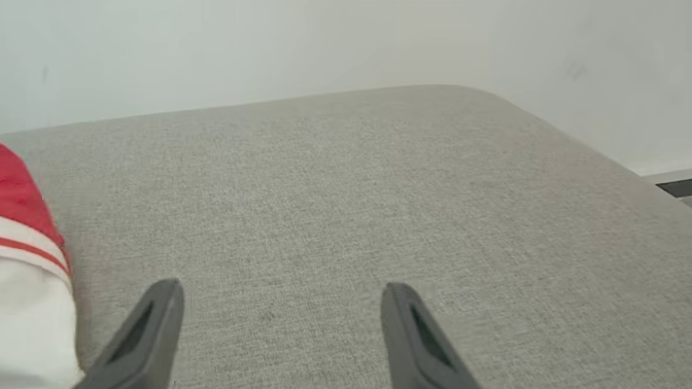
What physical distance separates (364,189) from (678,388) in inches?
7.03

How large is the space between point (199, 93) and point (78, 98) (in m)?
0.148

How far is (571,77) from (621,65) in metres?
0.086

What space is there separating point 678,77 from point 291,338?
91.2cm

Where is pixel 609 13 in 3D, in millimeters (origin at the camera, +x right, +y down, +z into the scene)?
(373, -257, 778)

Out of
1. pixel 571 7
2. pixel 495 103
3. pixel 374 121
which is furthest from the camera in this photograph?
pixel 571 7

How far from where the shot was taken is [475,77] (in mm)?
762

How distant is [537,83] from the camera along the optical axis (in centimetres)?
80.5

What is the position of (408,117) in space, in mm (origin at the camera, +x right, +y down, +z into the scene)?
(50, -62, 429)

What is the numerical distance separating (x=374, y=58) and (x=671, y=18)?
0.470 metres

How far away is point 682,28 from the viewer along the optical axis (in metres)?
0.833

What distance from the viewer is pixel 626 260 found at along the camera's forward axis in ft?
0.914

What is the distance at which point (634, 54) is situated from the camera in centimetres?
83.1

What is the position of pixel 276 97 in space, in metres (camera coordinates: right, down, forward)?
(-0.094, -0.129, 0.679)

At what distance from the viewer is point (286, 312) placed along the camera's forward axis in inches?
8.72

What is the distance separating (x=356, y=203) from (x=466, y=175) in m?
0.083

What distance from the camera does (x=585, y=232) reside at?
296 mm

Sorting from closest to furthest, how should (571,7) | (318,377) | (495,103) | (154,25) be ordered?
(318,377)
(495,103)
(154,25)
(571,7)

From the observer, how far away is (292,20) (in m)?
0.638

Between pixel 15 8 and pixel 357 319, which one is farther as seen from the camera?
pixel 15 8

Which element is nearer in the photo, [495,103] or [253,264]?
[253,264]

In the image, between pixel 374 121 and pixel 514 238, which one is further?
pixel 374 121

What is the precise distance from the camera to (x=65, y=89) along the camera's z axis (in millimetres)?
590
